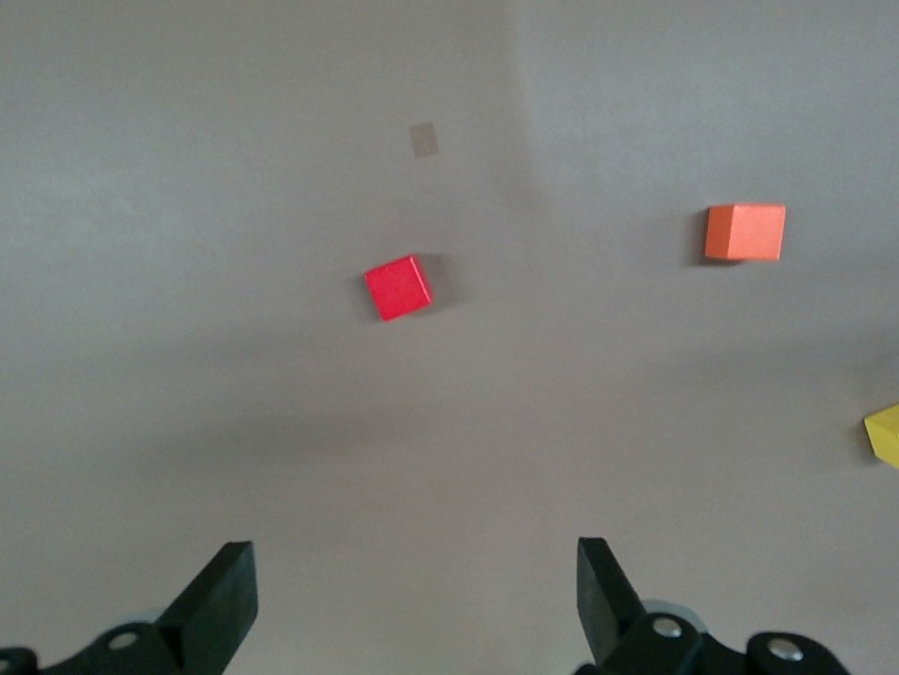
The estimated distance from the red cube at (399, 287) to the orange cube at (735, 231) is 30.9 cm.
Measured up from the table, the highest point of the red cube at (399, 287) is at 4.6 cm.
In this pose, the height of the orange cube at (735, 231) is 4.5 cm.
